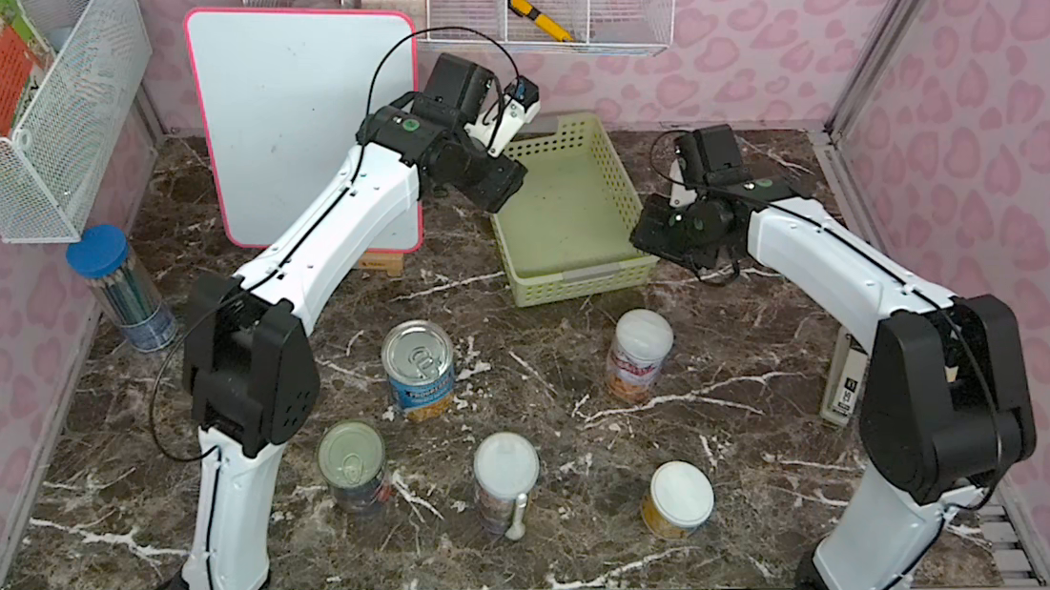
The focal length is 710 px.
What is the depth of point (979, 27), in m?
0.952
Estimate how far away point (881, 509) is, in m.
0.562
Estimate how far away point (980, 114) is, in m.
0.952
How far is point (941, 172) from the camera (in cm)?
103.4
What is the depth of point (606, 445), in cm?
88.8
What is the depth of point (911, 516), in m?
0.531
